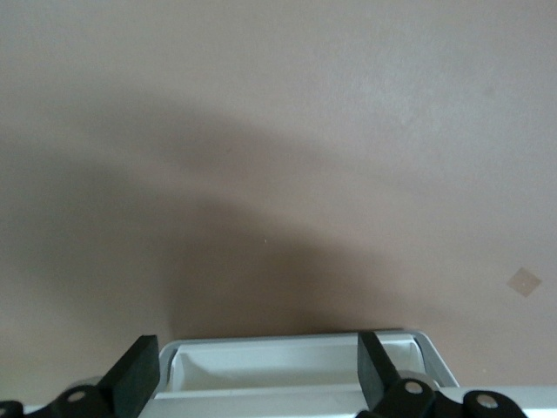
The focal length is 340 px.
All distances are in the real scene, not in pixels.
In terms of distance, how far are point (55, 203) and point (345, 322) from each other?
324 mm

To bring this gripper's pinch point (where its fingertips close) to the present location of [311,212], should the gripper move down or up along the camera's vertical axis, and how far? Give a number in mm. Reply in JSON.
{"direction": "up", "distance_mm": 62}

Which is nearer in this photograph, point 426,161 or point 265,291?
point 426,161

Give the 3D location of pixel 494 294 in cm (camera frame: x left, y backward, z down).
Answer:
(-22.4, -35.0, 8.6)

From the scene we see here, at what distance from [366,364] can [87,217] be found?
313 mm

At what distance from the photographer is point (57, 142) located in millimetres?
316

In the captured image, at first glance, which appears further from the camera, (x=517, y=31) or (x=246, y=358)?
(x=246, y=358)

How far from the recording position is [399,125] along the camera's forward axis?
30.4 cm

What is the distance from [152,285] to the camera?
1.177ft

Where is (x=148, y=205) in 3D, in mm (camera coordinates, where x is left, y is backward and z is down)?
(131, -333, -7)

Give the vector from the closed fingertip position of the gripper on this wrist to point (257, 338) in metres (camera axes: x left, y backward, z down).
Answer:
(0.016, -0.205, 0.075)

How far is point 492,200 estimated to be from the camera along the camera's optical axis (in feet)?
1.05

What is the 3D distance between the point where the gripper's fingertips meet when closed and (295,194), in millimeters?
182

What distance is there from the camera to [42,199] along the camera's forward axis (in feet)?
1.09

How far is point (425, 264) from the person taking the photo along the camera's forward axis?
343 mm

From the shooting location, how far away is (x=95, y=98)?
0.30m

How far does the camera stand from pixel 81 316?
373 mm

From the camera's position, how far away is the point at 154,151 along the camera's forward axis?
317mm

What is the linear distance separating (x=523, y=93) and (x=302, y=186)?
0.21 m

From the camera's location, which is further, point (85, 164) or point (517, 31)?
point (85, 164)

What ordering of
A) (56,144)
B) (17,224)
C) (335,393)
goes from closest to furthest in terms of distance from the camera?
(335,393) → (56,144) → (17,224)

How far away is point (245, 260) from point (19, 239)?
23.6 cm

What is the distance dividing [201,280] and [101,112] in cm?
18.9

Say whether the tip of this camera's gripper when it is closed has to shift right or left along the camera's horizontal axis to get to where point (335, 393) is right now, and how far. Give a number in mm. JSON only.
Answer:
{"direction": "right", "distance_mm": 52}

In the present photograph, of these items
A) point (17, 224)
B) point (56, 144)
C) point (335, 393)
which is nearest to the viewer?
point (335, 393)

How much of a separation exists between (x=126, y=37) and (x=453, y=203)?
0.33 metres

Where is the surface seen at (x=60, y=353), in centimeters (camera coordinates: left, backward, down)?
(25.7, -38.8, 16.3)
